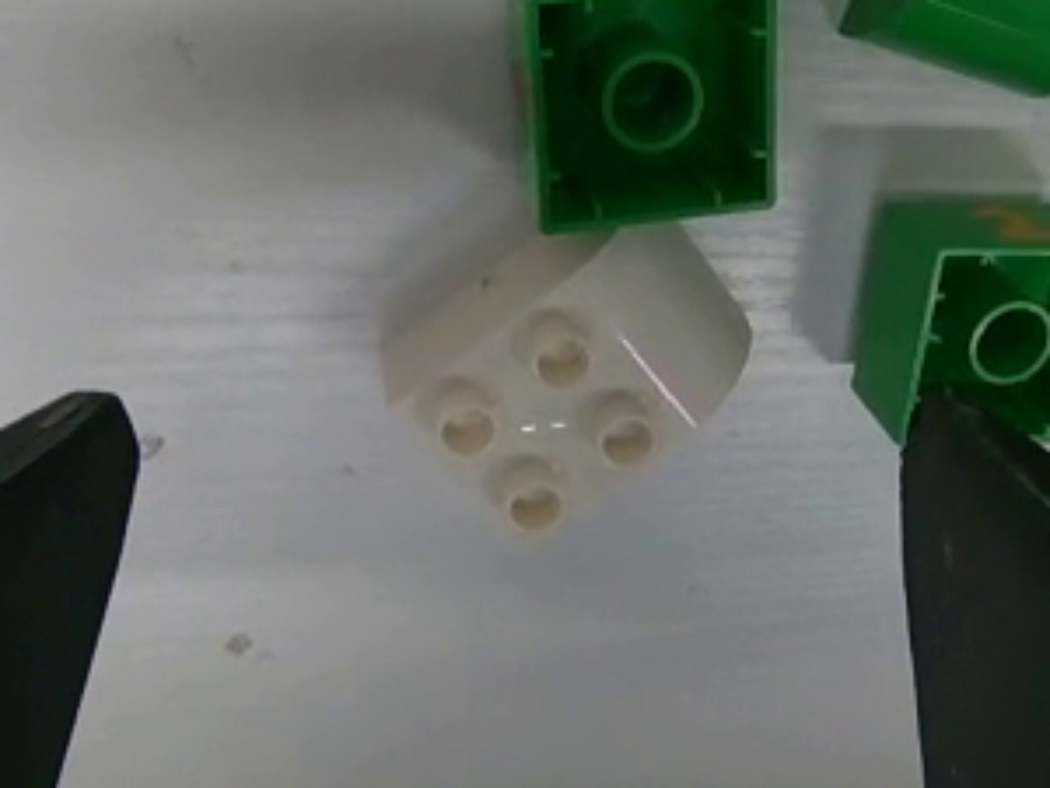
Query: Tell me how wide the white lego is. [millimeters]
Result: 48
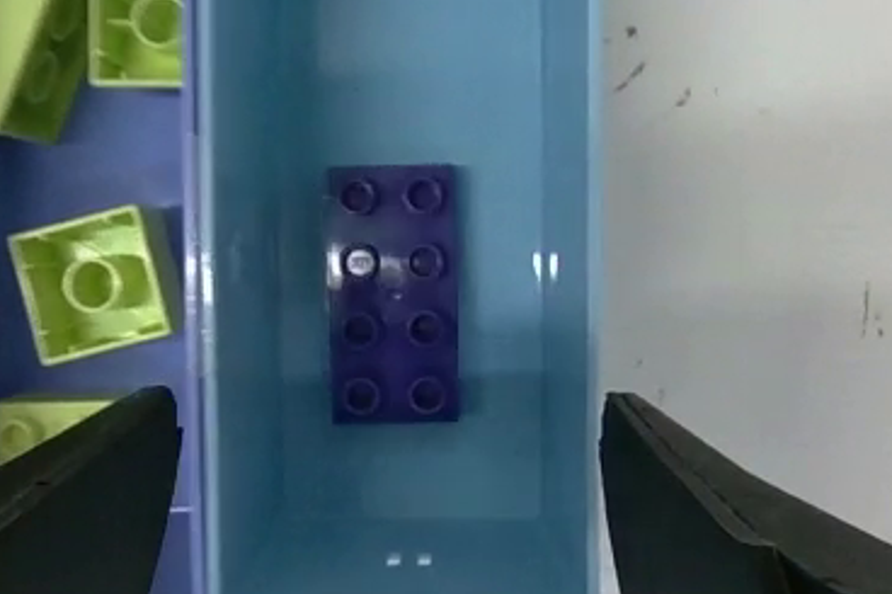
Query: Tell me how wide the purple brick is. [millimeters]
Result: 31
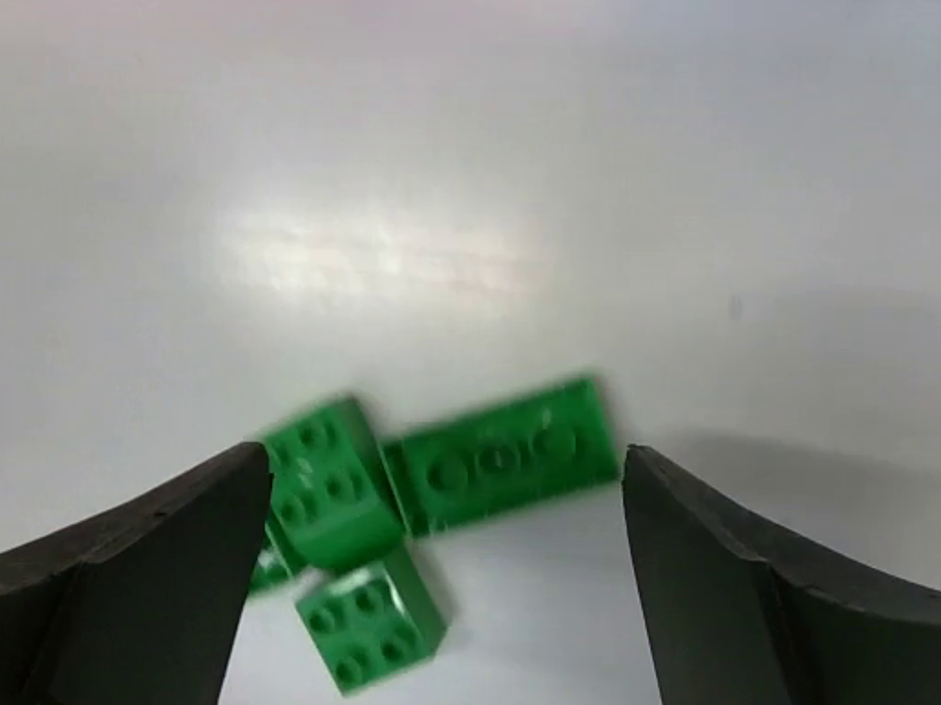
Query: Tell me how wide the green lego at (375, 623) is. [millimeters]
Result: 35
